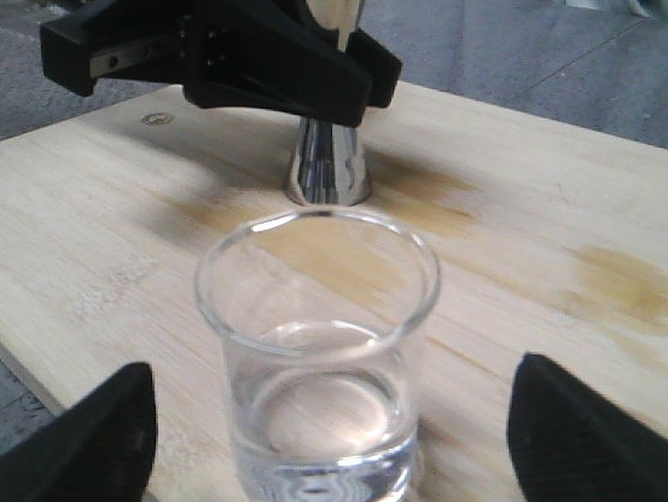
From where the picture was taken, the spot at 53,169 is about 29.0 cm away.
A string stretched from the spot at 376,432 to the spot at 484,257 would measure 9.1 cm.
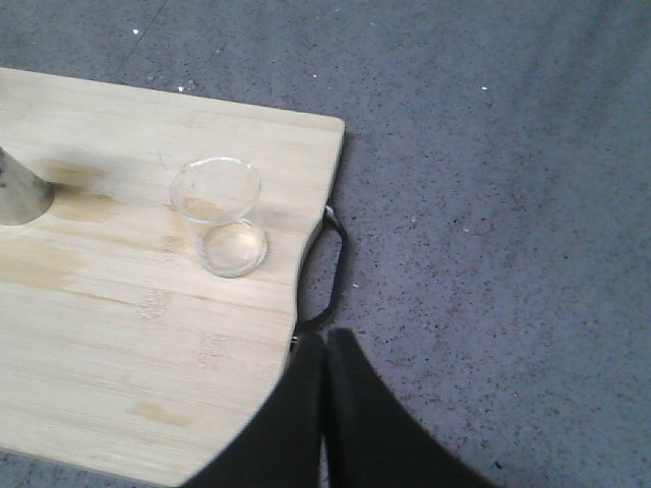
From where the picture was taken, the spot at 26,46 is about 47.4 cm away.
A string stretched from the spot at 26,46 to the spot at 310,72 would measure 27.0 cm.
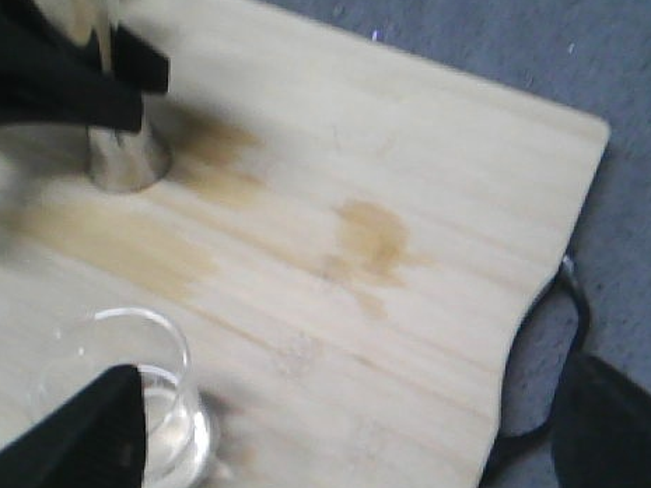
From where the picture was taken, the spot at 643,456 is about 8.6 cm away.
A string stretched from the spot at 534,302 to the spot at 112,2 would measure 21.4 cm.
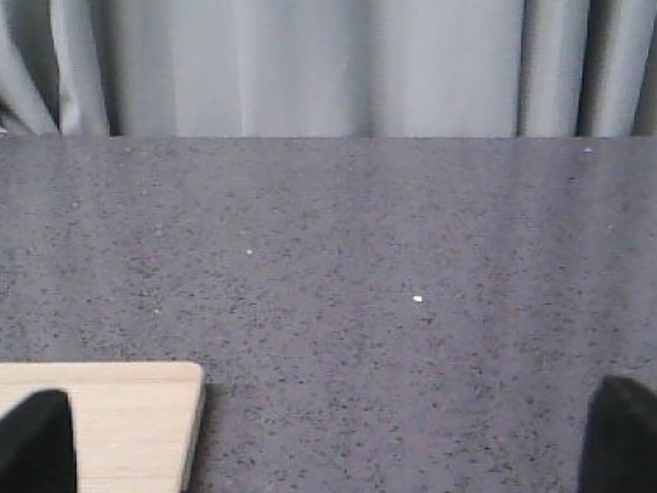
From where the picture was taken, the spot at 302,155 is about 68.6 cm away.
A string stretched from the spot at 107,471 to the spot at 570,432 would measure 21.4 cm.
